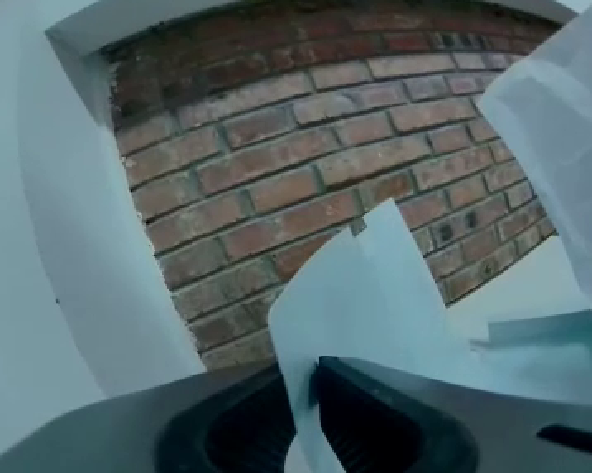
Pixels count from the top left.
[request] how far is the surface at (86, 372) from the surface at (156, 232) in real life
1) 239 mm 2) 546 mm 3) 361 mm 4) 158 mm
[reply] 1
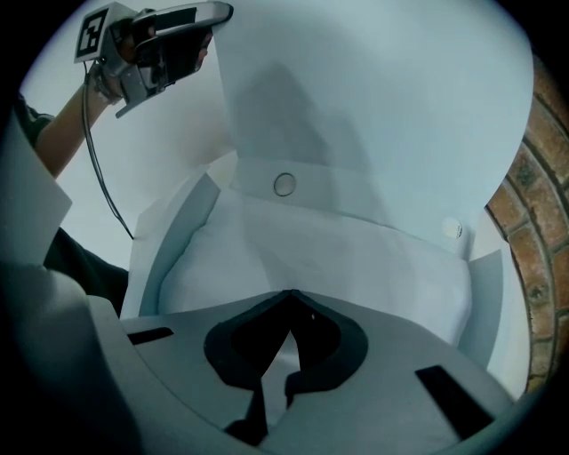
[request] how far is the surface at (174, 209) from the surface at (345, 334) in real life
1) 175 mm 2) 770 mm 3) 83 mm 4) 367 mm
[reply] 1
